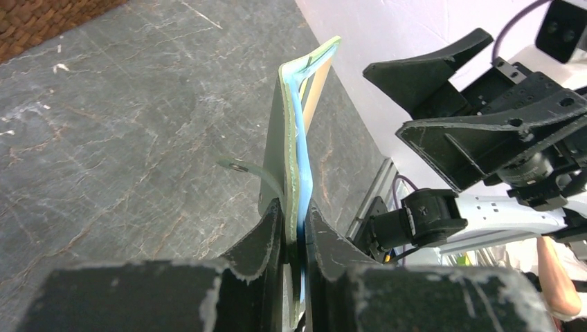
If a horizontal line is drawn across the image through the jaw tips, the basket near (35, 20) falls above it.
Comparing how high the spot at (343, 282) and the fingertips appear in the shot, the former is lower.
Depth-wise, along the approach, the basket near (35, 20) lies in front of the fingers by 12.9 cm.
